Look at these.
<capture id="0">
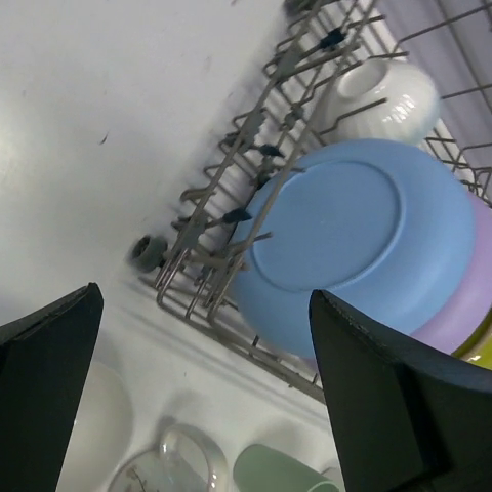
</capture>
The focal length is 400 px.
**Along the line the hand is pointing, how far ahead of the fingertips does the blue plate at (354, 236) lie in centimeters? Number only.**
9.6

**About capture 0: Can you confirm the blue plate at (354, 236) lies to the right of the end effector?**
yes

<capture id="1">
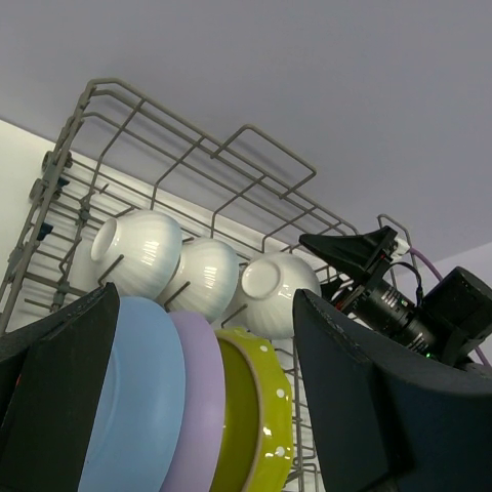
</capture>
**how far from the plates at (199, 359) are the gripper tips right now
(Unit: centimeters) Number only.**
15.3

